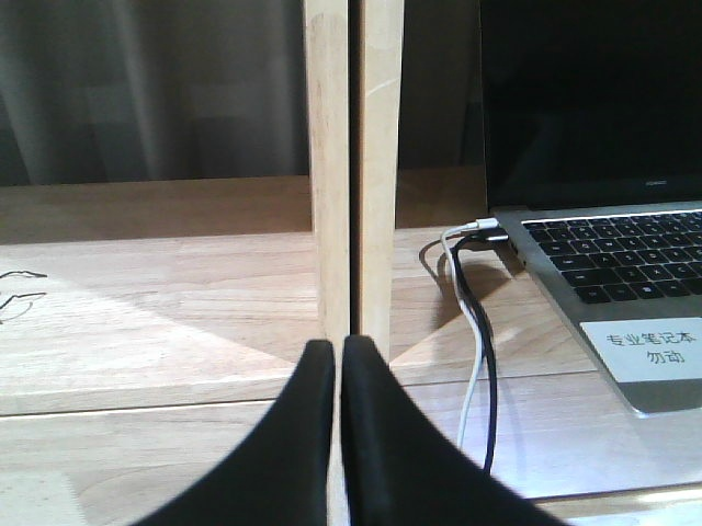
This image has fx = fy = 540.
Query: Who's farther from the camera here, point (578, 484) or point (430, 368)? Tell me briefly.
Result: It would be point (578, 484).
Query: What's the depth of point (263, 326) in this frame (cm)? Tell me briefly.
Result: About 36.3 cm.
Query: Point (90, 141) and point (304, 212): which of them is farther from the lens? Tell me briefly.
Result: Probably point (90, 141).
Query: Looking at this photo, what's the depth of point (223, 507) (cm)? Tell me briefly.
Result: Estimated at 6.0 cm.
